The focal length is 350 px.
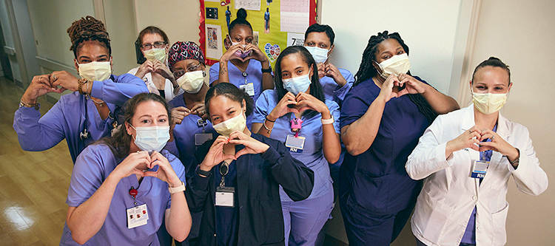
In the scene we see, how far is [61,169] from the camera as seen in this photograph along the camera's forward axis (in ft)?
14.6

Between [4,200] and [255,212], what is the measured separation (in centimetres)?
346

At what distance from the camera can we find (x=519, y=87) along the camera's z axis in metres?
2.20

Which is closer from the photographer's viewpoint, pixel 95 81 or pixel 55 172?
pixel 95 81

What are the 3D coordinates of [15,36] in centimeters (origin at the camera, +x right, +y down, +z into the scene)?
(-558, -185, 739)

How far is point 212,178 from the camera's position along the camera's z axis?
1860mm

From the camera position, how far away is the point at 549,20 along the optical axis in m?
2.04

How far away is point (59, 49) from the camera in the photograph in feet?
21.0

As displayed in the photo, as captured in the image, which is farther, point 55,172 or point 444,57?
point 55,172

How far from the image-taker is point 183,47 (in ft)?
8.49

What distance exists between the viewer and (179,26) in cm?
439

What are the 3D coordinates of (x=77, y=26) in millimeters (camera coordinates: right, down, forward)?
(-1248, -604, 2160)

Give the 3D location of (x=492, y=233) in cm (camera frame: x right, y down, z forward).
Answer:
(112, 58, 181)

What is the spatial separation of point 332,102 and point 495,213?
1123mm

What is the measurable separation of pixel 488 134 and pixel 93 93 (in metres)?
2.08

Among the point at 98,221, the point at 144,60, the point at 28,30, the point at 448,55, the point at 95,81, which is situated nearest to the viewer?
the point at 98,221

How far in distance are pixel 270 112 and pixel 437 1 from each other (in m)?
1.36

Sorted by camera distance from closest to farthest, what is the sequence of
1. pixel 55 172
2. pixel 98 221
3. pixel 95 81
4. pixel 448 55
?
1. pixel 98 221
2. pixel 95 81
3. pixel 448 55
4. pixel 55 172

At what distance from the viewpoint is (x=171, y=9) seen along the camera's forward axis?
174 inches

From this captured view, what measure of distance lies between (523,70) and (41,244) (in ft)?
13.0

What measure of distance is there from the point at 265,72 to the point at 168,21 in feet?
7.41

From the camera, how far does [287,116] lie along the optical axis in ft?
7.30

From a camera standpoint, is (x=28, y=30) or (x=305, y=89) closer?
(x=305, y=89)
